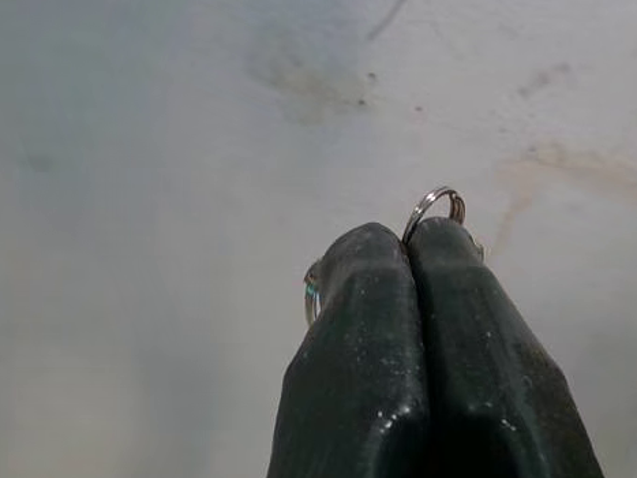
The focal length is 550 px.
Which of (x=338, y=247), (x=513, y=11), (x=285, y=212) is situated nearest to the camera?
(x=338, y=247)

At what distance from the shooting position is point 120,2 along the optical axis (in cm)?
49.6

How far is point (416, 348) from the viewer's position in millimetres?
63

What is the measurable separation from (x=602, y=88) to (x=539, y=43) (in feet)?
0.243

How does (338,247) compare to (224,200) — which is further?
(224,200)

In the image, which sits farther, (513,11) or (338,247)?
(513,11)

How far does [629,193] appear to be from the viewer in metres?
0.524

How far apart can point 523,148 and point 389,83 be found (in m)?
0.143

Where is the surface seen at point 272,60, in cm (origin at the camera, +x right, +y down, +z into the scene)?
(-4.2, -16.2, 50.5)

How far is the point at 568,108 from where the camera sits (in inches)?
19.58

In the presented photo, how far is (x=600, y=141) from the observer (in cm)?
50.7

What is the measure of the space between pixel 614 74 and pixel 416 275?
50.2 cm

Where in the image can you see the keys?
[435,202]

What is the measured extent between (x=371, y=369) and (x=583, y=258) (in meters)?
0.564

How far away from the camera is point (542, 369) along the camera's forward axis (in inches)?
2.39

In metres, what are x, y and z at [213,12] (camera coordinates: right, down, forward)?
(-0.092, -0.200, 0.492)

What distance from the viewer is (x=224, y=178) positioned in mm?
555

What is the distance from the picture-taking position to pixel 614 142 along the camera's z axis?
506 millimetres
